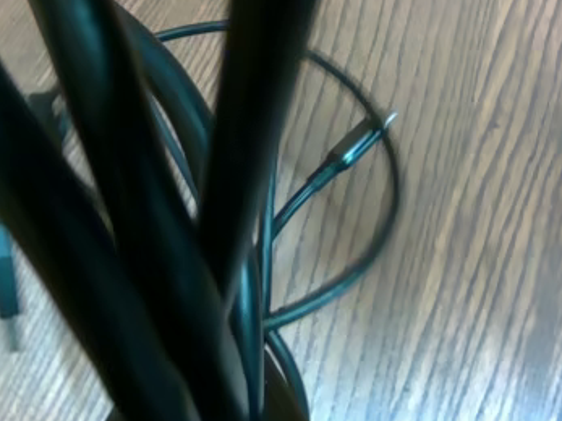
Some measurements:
<question>farther from camera: pixel (180, 280) than pixel (33, 420)?</question>
<answer>No.</answer>
<question>How far apart are pixel (480, 416) and pixel (430, 148) in real space, point to point? Round it.</question>
<answer>6 inches.</answer>
<question>I want to know how far pixel (540, 318) is from the camera. Round it.</question>
<answer>11 inches.</answer>
<question>Depth ordering question: pixel (480, 416) in front of pixel (418, 112) relative to the camera?</question>
<answer>Yes.</answer>
<question>From this vantage point, how far off is pixel (475, 106)? Round it.</question>
<answer>13 inches.</answer>
<question>Guess how far pixel (430, 148) is from the lens. Round it.</question>
<answer>12 inches.</answer>
<question>Estimate the real-world distance between pixel (33, 420) and pixel (540, 318). Round it.</question>
<answer>10 inches.</answer>
<question>Pixel (418, 112) to pixel (180, 280), how far? Round it.</question>
<answer>11 inches.</answer>
